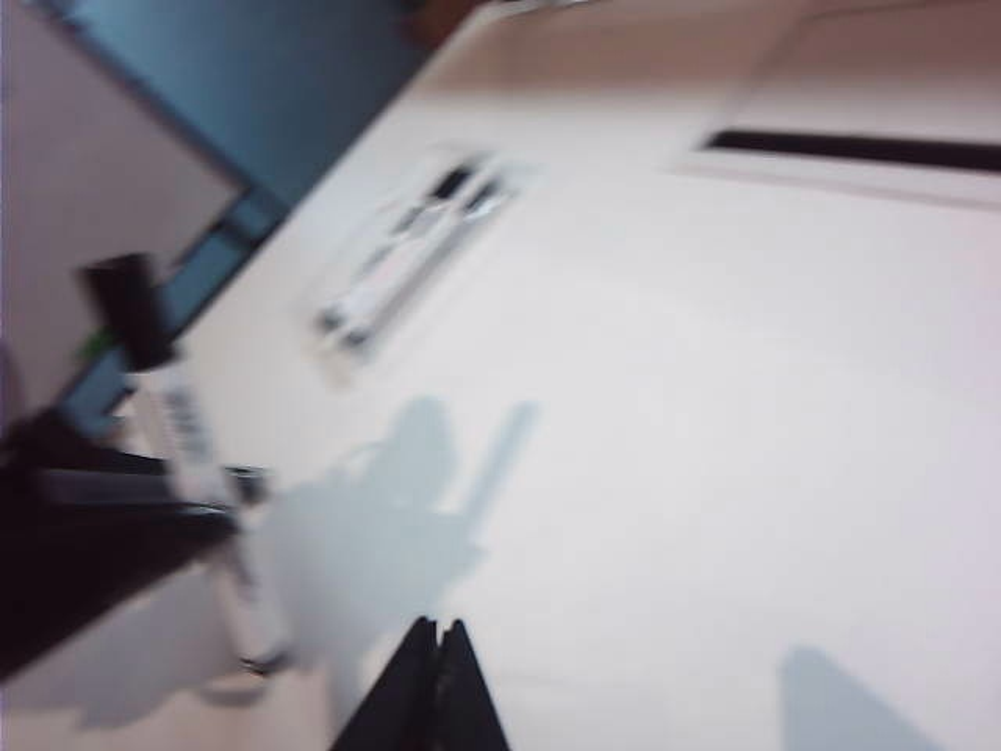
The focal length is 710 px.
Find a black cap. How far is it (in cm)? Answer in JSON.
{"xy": [119, 282], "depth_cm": 19.0}
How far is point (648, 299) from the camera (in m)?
0.323
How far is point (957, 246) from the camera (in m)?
0.238
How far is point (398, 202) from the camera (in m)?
0.587
